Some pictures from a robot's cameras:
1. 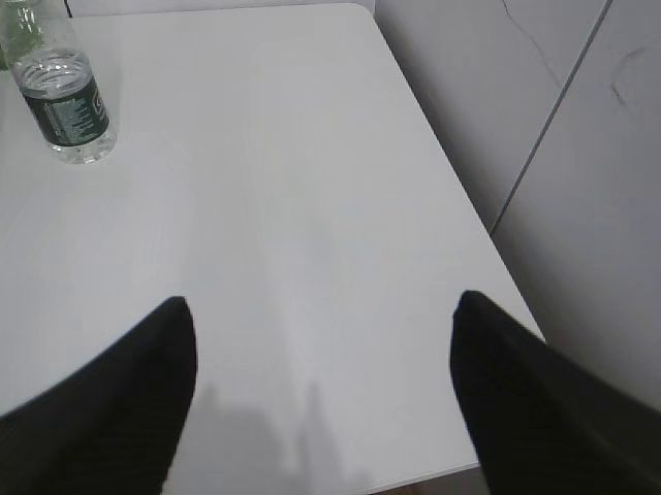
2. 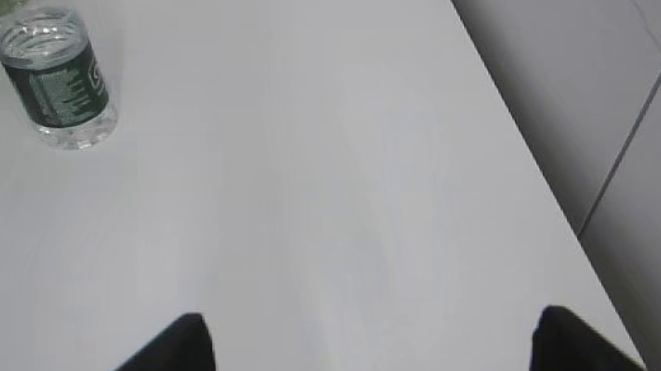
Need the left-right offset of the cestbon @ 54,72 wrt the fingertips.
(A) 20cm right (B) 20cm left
(B) 20cm left

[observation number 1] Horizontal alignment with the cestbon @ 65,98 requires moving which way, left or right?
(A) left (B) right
(A) left

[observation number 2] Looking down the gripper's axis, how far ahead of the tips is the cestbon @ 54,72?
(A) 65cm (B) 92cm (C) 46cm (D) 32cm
(D) 32cm

